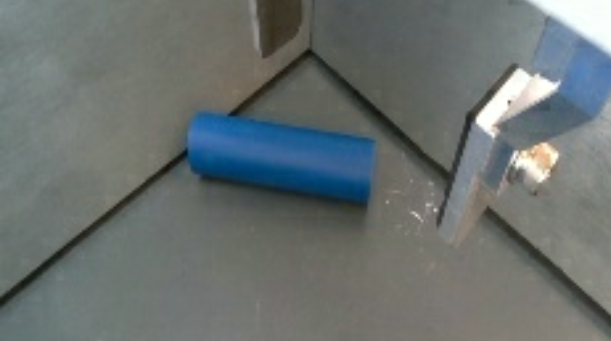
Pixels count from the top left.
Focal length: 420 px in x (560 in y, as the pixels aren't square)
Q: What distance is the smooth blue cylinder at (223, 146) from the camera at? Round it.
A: Close to 33 cm.
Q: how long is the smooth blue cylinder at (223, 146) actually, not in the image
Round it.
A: Somewhere around 15 cm.
